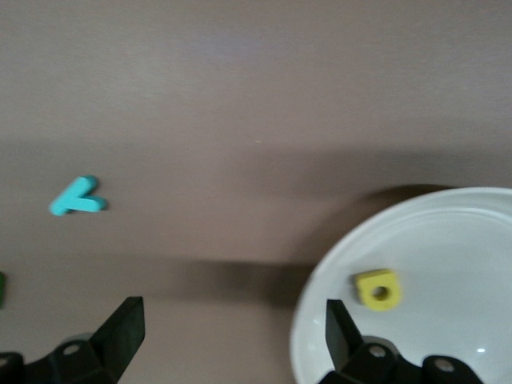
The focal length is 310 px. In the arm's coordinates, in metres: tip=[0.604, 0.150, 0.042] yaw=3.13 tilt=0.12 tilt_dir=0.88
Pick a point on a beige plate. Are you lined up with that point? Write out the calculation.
Beige plate: at (448, 232)
Where the gripper would land: (246, 266)
Offset right in the picture ≈ 0.126 m
Offset up in the picture ≈ 0.028 m
Picture right, in the arm's axes = (cos(yaw), sin(yaw)) = (cos(3.13), sin(3.13)) = (-1.000, 0.012)
Picture up, in the arm's axes = (-sin(yaw), cos(yaw)) = (-0.012, -1.000)
Move = offset right × picture right + offset up × picture up = 0.126 × (-1.000, 0.012) + 0.028 × (-0.012, -1.000) = (-0.126, -0.026) m
Target = tip + move = (0.604, 0.150) + (-0.126, -0.026) = (0.478, 0.124) m
Distance to move = √((-0.126)² + (-0.026)²) = 0.129 m
Lined up (within 0.02 m)? 0.129 ≥ 0.02, so no
